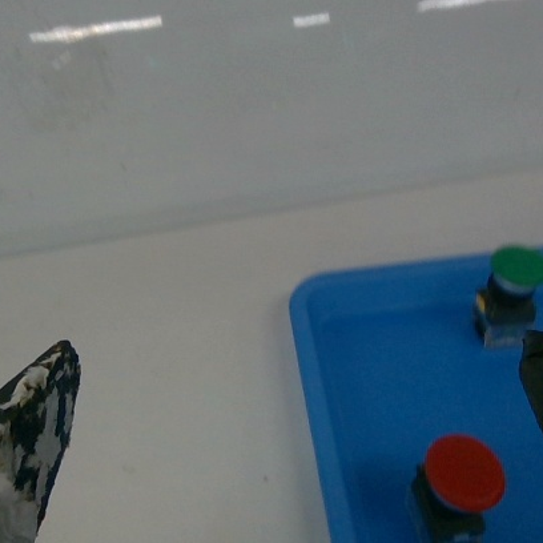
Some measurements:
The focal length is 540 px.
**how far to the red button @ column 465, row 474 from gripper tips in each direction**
Right 9 cm, down 16 cm, forward 9 cm.

